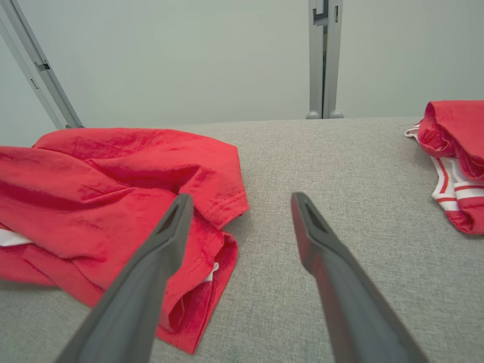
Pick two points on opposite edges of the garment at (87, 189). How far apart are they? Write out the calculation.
Real size ≈ 17.3 cm
Edge pixels: (51, 285), (111, 128)
Size in pixels = √((111 - 51)² + (285 - 128)²) = 168 px
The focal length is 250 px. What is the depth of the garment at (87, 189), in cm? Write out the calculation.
Depth = focal length · real size / size in pixels = 250 · 17.3 / 168 = 25.7 cm
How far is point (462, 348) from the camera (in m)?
0.138
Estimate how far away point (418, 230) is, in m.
0.202
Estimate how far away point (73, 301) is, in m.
0.213
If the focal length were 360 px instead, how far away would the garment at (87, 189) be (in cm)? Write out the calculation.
Depth = focal length · real size / size in pixels = 360 · 17.3 / 168 = 37.1 cm
